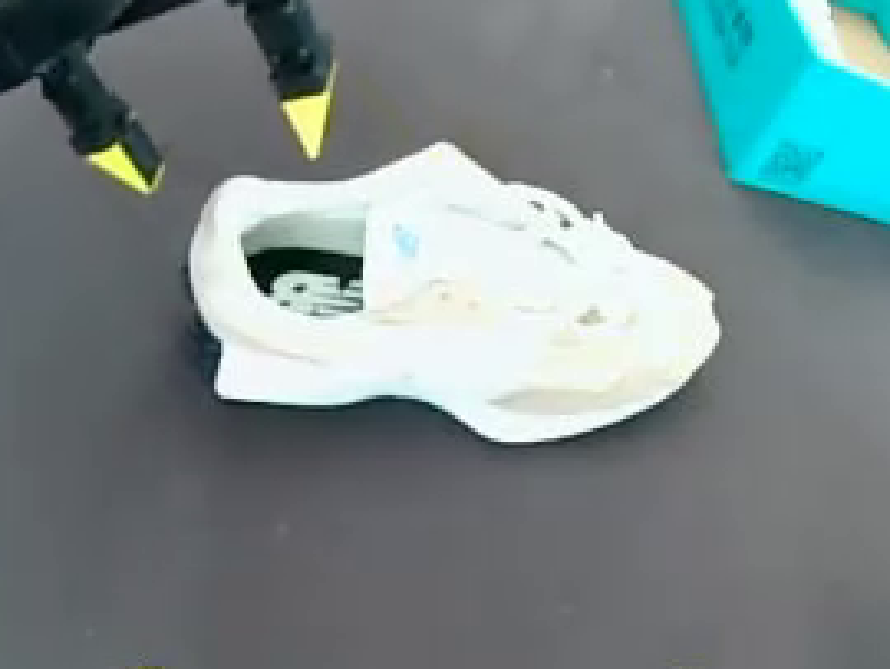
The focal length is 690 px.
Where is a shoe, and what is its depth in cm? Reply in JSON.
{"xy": [459, 291], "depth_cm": 30.0}
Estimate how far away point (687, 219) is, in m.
0.454
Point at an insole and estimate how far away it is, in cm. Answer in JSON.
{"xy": [304, 281], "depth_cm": 36.0}
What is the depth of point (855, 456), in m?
0.405
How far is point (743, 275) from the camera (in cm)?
44.3
